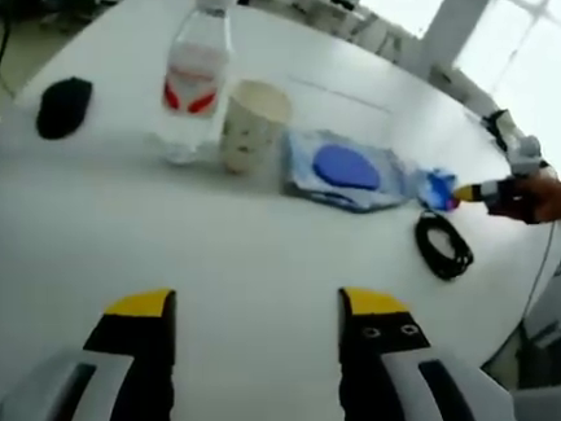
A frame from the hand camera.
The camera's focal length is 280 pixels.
Relative to the mouse, is steering to the right a move away from or toward it?
Away from.
To push the mouse away from the bottle at [201, 52], should I put my hand on the left or right side of the mouse, as seen from the camera?
Right.
